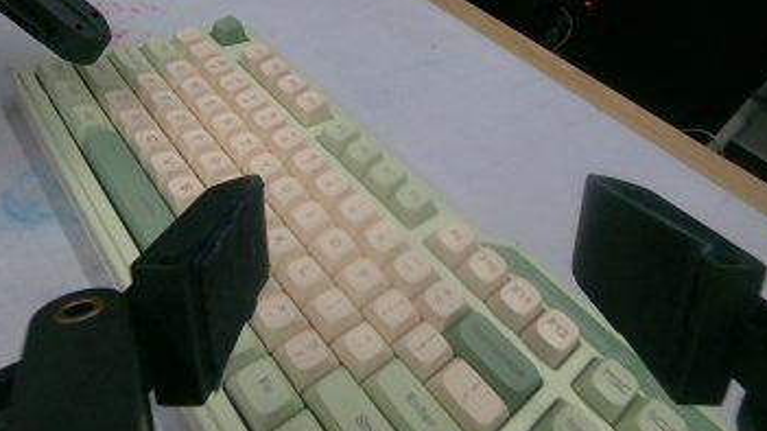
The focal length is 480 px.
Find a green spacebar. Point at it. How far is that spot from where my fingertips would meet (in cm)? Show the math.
Where the fingertips would meet: pixel (421, 220), depth ≈ 11.2 cm
Green spacebar: pixel (138, 202), depth ≈ 20.1 cm
Ahead = object depth - fingertip depth = 20.1 - 11.2 = 8.9 cm
Right of the fingertips ≈ -11.3 cm
Down from the fingertips ≈ -0.2 cm
Distance = √(ahead² + right² + down²) = √(8.9² + (-11.3)² + (-0.2)²) = 14.4 cm
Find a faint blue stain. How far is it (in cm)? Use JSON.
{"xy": [29, 208], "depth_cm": 22.1}
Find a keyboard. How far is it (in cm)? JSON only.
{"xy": [420, 346], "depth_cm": 17.8}
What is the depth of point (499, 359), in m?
0.18
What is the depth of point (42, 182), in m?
0.23
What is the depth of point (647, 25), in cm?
161.1
